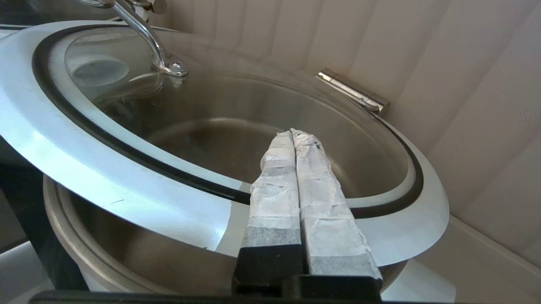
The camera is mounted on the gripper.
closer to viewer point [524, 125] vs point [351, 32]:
point [524, 125]
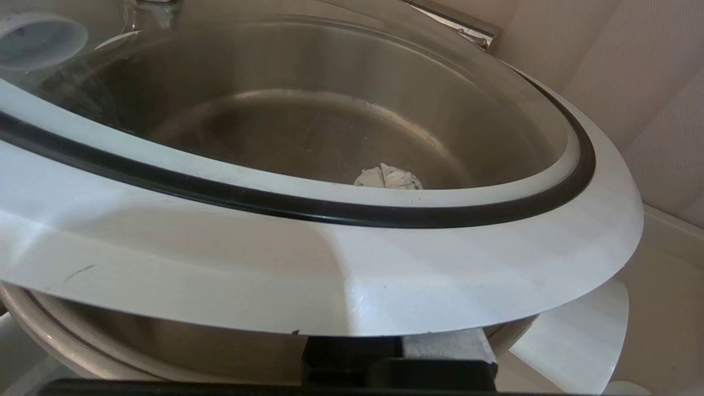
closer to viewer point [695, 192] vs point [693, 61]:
point [693, 61]
